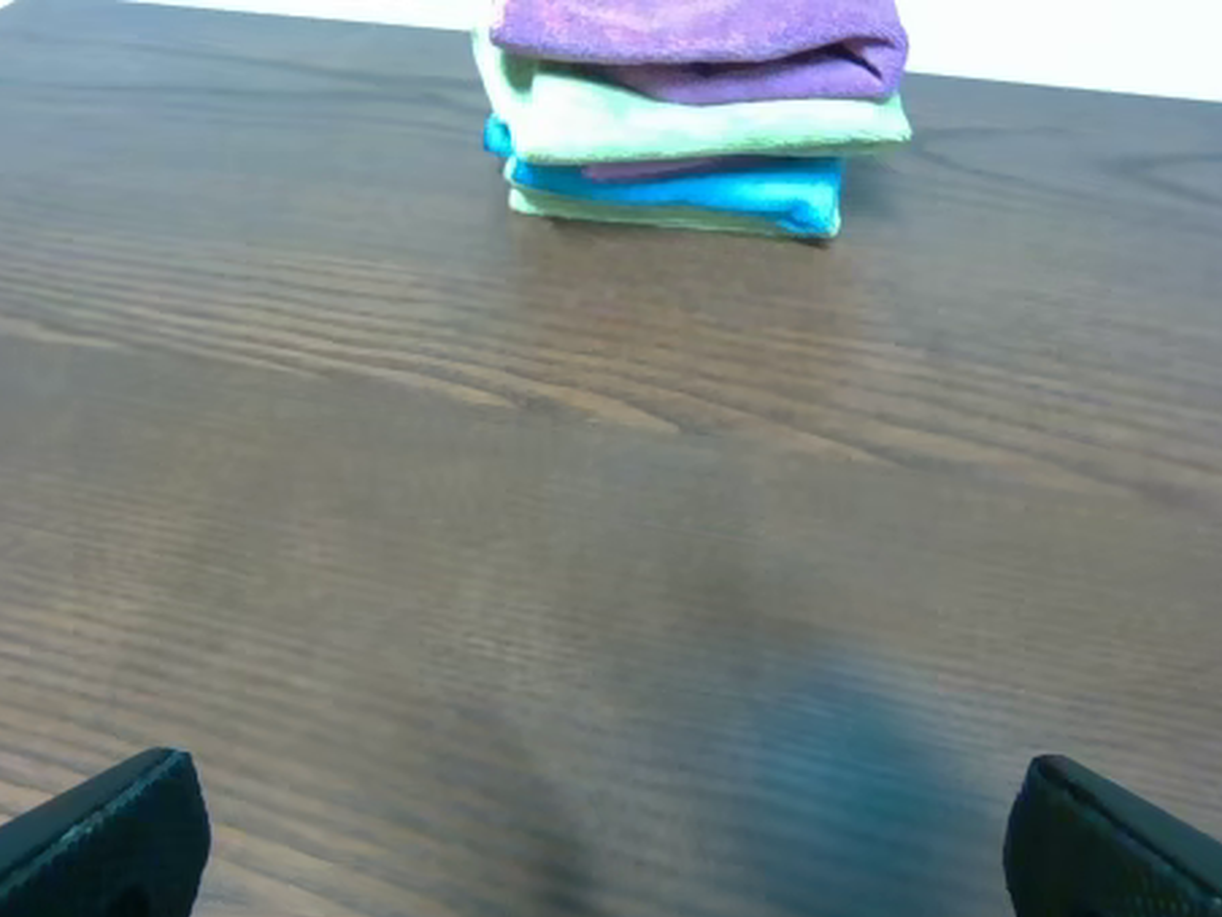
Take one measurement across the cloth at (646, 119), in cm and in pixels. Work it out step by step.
True span ≈ 15.9 cm
Edge pixels: (490, 95), (869, 153)
Span in the image = √((869 − 490)² + (153 − 95)²) = 383 px
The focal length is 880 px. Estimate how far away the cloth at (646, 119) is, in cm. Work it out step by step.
Depth = focal length × true span ÷ span in the image = 880 × 15.9 ÷ 383 = 36.5 cm
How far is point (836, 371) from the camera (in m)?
0.342
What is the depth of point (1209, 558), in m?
0.281
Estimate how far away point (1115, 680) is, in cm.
25.0
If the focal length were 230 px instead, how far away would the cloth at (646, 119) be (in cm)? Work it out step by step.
Depth = focal length × true span ÷ span in the image = 230 × 15.9 ÷ 383 = 9.5 cm
